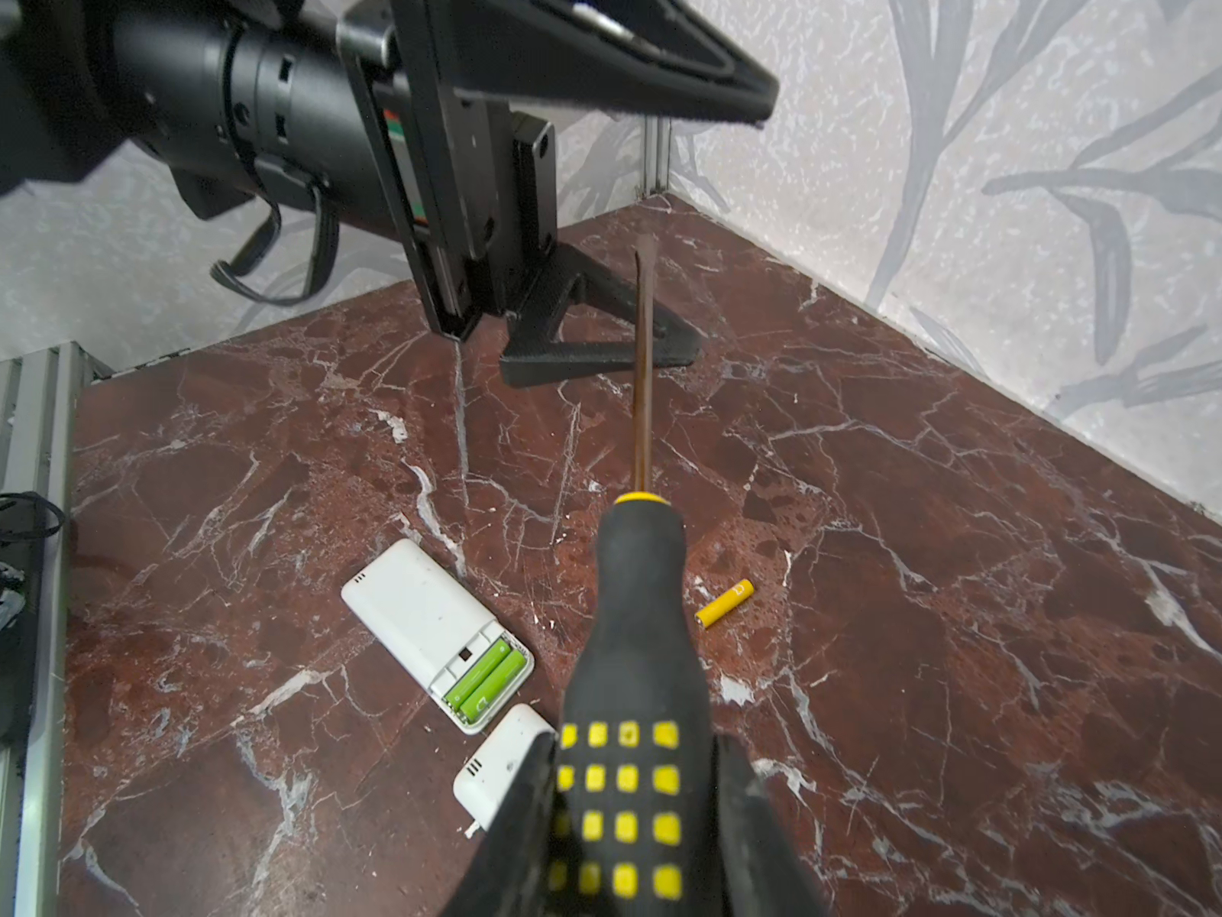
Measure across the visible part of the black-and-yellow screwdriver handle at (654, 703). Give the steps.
True size ≈ 2.1 cm
Edge pixels: (564, 703), (709, 703)
Size in pixels = 709 − 564 = 145 px
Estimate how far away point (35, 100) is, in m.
0.139
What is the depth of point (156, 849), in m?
0.264
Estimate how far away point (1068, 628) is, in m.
0.332
